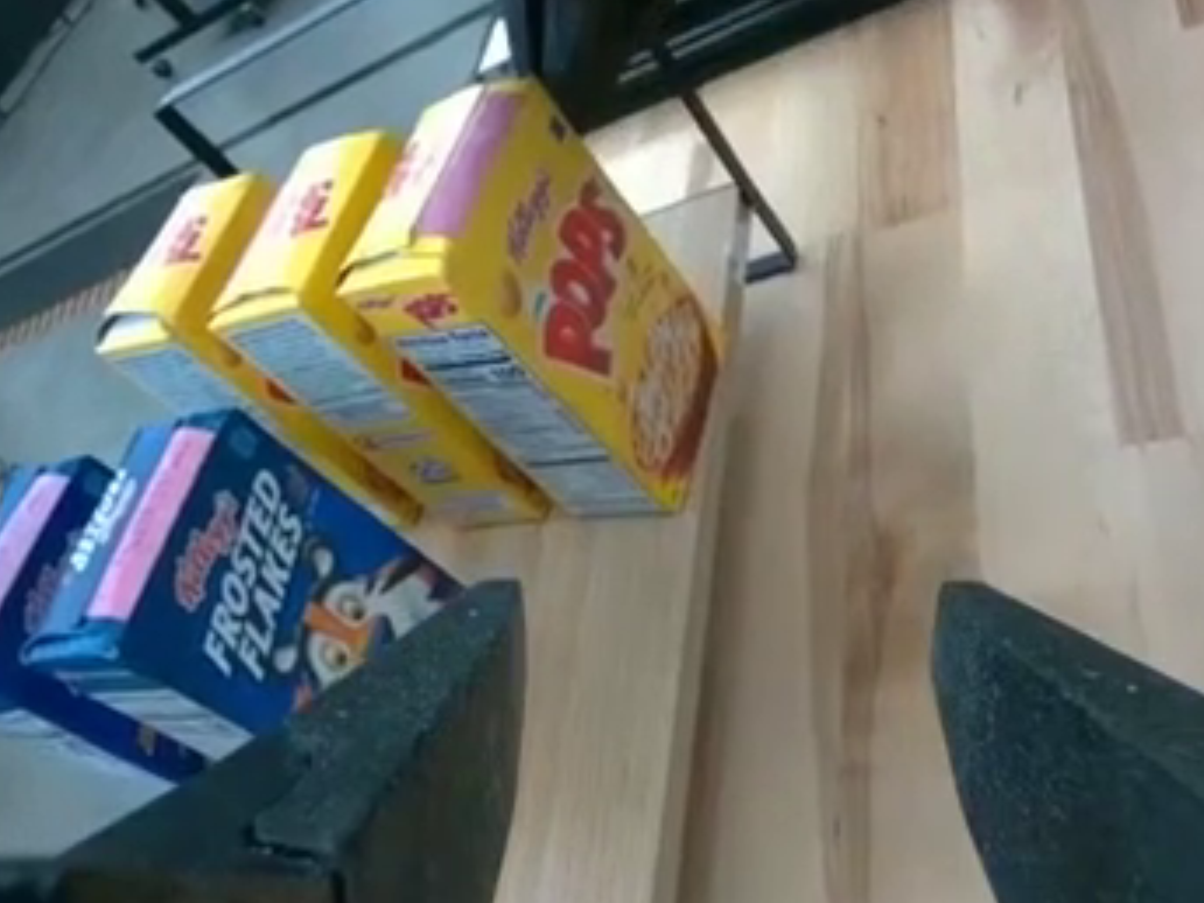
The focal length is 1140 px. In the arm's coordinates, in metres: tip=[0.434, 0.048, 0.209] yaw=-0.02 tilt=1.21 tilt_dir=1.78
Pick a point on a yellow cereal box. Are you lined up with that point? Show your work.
Yellow cereal box: at (516, 281)
Spot straight below the gripper: below the picture
Offset right in the picture ≈ -0.083 m
Offset up in the picture ≈ 0.181 m
Picture right, in the arm's axes = (cos(yaw), sin(yaw)) = (cos(-0.02), sin(-0.02)) = (1.000, -0.020)
Picture up, in the arm's axes = (-sin(yaw), cos(yaw)) = (0.020, 1.000)
Move = offset right × picture right + offset up × picture up = -0.083 × (1.000, -0.020) + 0.181 × (0.020, 1.000) = (-0.079, 0.183) m
New position = tip + move = (0.434, 0.048) + (-0.079, 0.183) = (0.355, 0.231) m
Length of the move = √((-0.079)² + 0.183²) = 0.199 m
Lined up (within 0.02 m)? 0.199 ≥ 0.02, so no
